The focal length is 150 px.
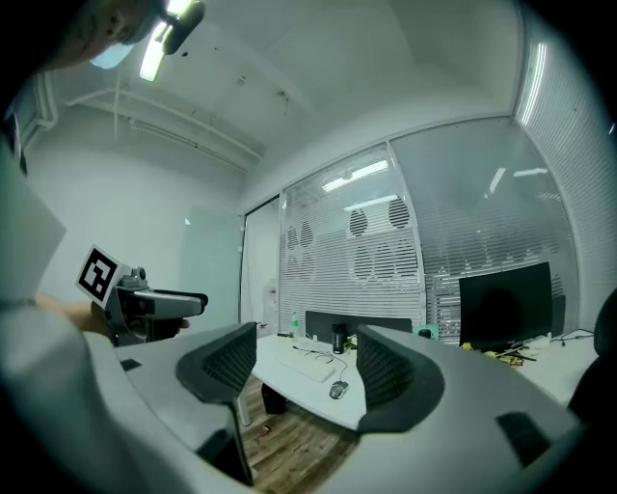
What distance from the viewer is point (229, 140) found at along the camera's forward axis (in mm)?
1819

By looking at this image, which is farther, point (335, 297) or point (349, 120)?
point (349, 120)

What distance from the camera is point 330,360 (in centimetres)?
76.2

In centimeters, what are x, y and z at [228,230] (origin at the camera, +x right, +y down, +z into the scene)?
(-122.0, -33.3, 203.5)

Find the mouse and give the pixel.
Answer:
(337, 389)

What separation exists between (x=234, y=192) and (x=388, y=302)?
8.706 feet

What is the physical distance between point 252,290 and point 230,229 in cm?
107.4

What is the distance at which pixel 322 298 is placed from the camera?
1.173m

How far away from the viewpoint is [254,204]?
2056 millimetres

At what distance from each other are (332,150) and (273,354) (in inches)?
73.42

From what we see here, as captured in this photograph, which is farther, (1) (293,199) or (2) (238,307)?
(2) (238,307)

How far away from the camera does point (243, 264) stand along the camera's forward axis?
211.2 centimetres

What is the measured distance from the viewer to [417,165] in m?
0.821

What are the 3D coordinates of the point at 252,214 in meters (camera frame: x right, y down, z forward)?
(-0.925, -0.612, 2.261)

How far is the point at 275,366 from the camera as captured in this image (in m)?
0.692

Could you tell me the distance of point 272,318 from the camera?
2381mm

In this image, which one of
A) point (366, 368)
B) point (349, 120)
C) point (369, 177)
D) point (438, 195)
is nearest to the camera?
point (366, 368)

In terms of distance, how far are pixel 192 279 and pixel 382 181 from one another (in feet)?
7.662
